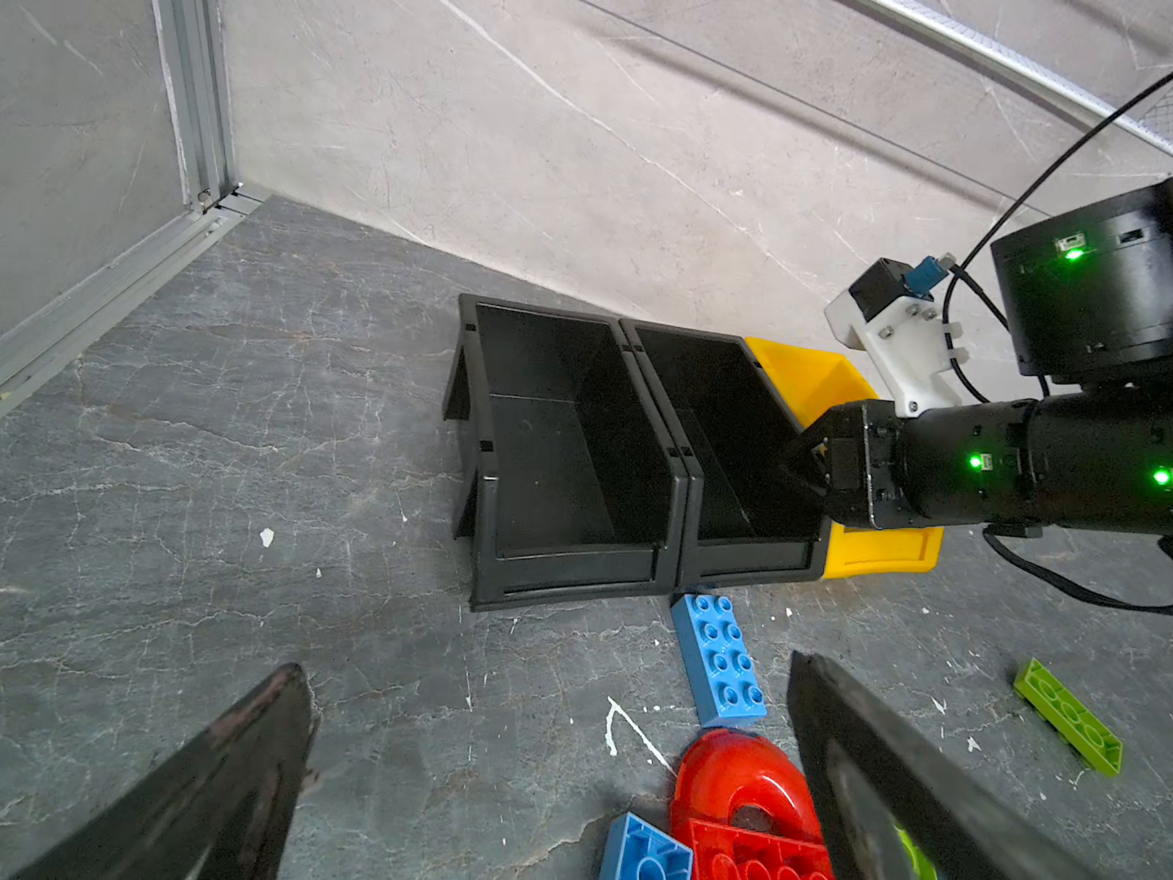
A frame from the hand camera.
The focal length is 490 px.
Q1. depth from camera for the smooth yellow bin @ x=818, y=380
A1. 18.2 in

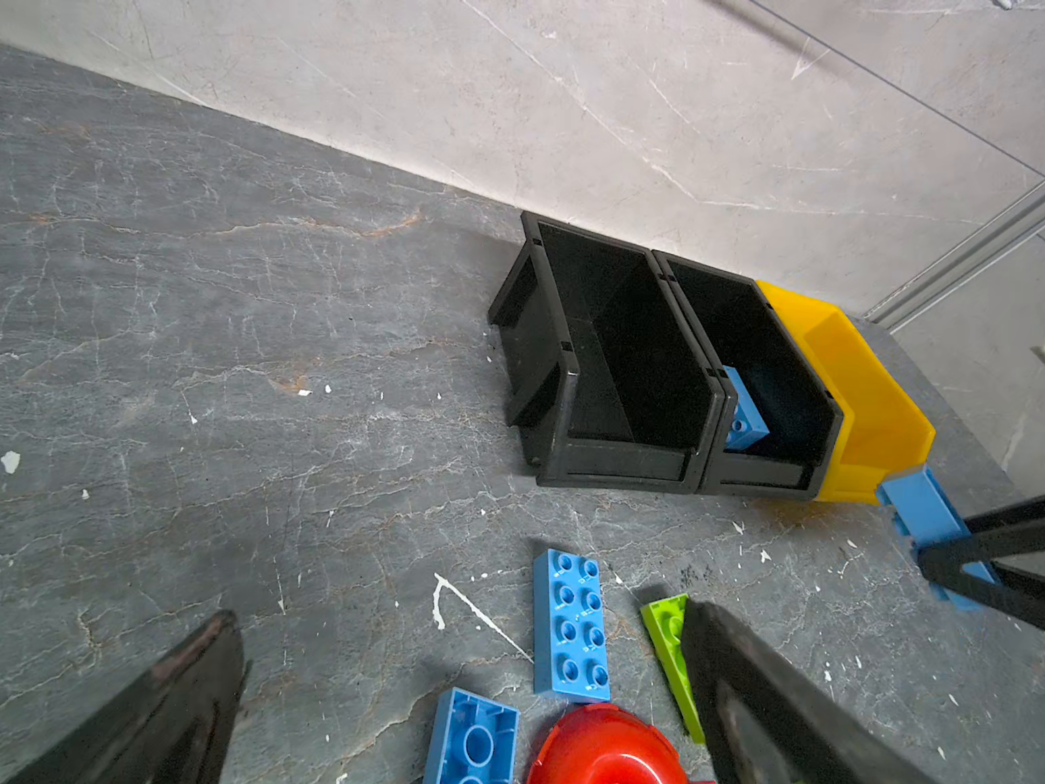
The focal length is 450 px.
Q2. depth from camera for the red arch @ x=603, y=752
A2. 8.3 in

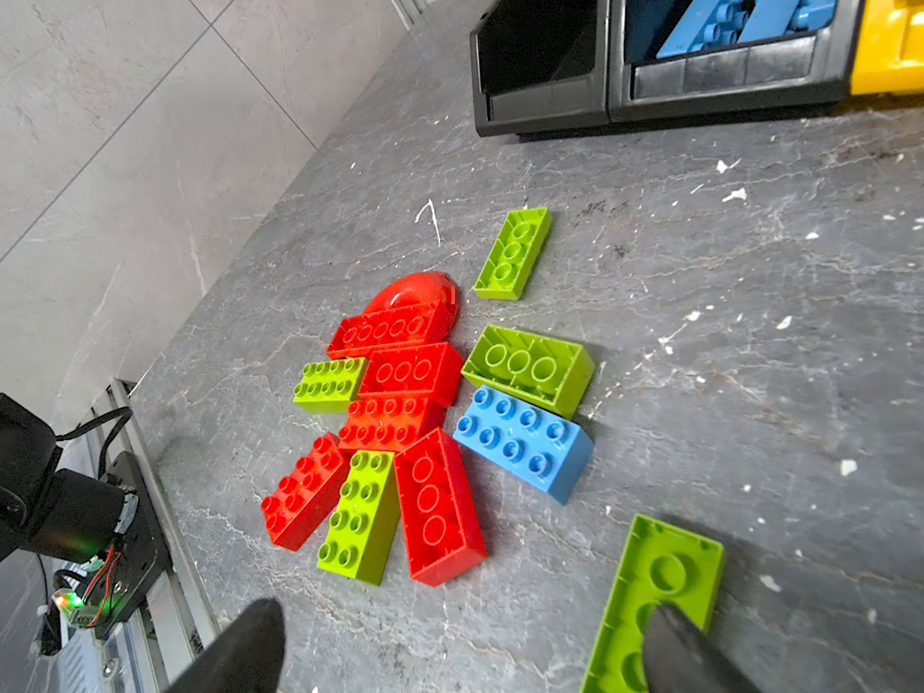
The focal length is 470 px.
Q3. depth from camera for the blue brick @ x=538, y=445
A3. 8.6 in

